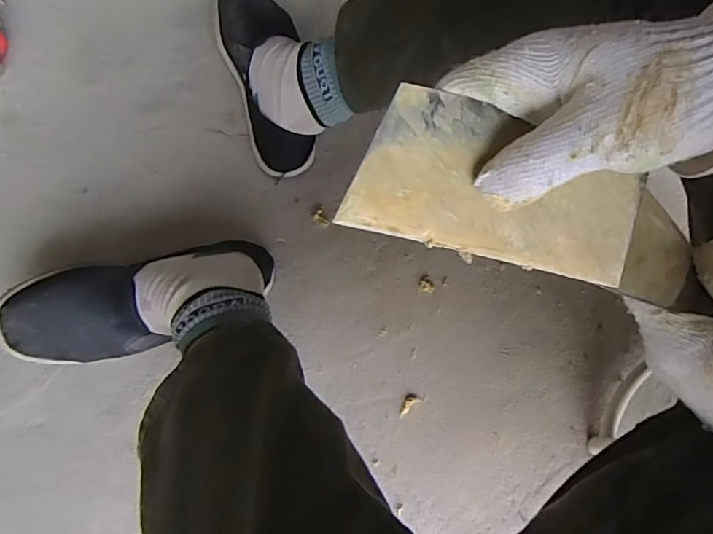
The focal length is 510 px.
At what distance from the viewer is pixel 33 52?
0.666 meters

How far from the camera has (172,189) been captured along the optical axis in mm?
608

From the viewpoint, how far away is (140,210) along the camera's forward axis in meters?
0.604

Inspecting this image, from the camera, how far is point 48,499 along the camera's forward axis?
20.75 inches

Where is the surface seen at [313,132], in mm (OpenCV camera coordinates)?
(-47, -147, 558)

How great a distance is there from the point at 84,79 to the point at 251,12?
9.23 inches

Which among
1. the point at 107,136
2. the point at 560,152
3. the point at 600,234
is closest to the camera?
the point at 560,152

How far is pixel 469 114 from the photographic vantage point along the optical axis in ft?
0.796

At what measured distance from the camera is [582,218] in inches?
9.60

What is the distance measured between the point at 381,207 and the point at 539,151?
8.0cm

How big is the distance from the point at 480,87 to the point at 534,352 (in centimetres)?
38.1

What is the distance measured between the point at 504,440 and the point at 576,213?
0.346 meters

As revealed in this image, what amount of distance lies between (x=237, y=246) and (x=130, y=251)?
0.489 feet

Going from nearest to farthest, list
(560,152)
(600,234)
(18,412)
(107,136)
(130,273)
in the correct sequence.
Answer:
1. (560,152)
2. (600,234)
3. (130,273)
4. (18,412)
5. (107,136)

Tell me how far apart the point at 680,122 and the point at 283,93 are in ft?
1.370

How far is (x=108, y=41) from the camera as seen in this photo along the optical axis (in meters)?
0.661

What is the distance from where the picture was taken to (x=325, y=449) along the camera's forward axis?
334 millimetres

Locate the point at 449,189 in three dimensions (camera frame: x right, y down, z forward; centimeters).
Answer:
(4.6, -3.9, 25.0)

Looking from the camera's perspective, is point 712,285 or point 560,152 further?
point 712,285

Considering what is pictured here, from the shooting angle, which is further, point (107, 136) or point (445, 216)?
point (107, 136)

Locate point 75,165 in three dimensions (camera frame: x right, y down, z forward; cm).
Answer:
(-33.6, -12.2, 62.1)

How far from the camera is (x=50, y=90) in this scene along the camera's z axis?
2.137ft
